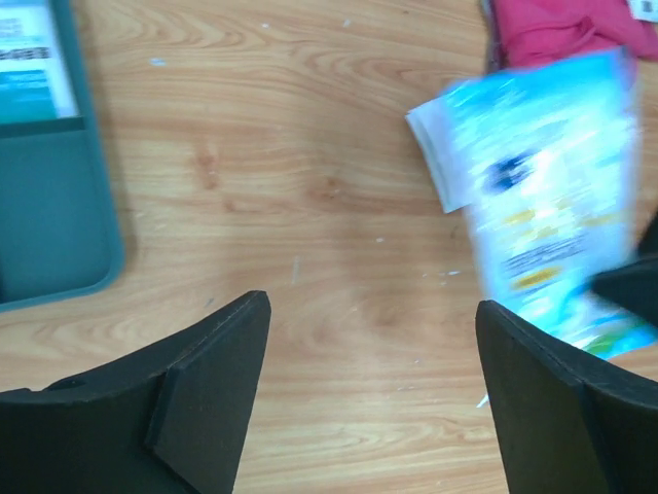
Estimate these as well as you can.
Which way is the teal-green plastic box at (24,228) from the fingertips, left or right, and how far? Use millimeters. 223 to the left
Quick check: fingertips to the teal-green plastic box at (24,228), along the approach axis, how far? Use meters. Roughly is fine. 0.10
